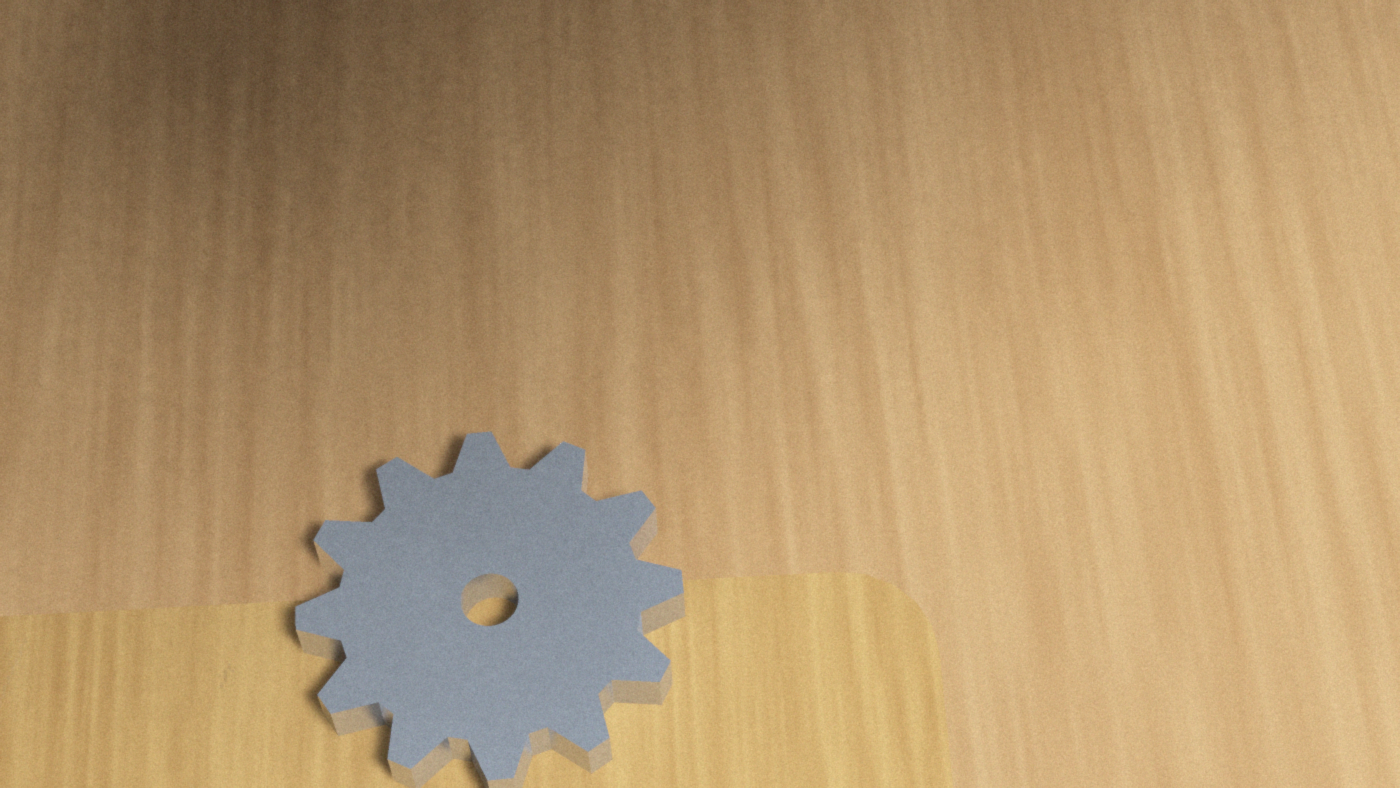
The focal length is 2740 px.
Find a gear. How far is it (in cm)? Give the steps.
Position in the image: (512, 663)
Edge pixels: (295, 609), (684, 609)
Apparent size = 684 - 295 = 389 px
Real size ≈ 5.1 cm
Distance = focal length × real size / apparent size = 2740 × 5.1 / 389 = 35.9 cm
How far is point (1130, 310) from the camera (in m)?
0.39
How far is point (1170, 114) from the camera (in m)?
0.41
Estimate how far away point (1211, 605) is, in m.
0.37
